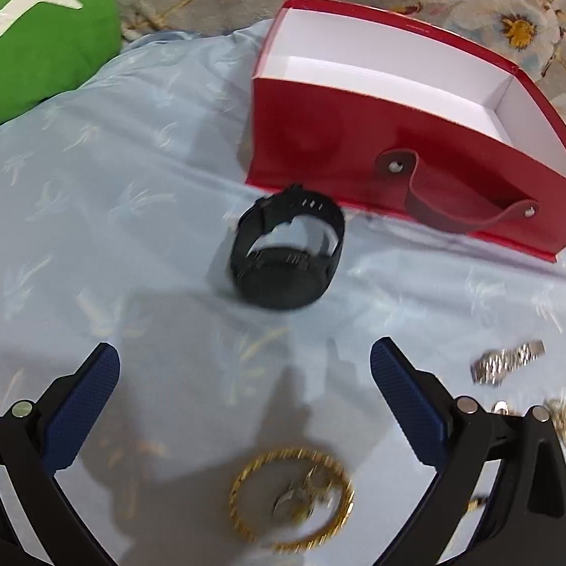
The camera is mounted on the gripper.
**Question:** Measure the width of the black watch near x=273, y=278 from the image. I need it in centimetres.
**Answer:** Something like 6.0cm.

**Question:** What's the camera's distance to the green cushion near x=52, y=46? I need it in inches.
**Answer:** Roughly 11.9in.

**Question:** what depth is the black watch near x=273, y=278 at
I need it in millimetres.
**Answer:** The black watch near x=273, y=278 sits about 149mm away.

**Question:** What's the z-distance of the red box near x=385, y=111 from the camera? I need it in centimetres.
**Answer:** 14.5cm from the camera.

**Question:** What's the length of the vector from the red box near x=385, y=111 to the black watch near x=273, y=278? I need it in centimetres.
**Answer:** About 11.1cm, straight-line.

